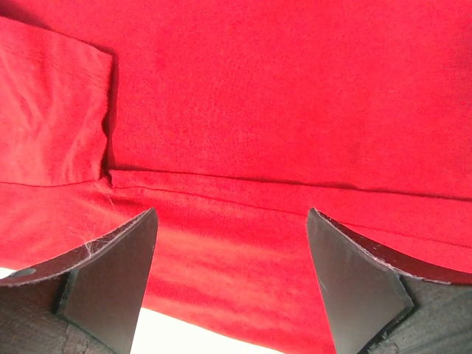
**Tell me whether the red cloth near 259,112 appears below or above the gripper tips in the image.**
The red cloth near 259,112 appears above the gripper tips in the image.

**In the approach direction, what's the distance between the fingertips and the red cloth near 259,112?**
I'd say 0.09 m.

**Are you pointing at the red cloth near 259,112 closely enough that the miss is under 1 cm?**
nope

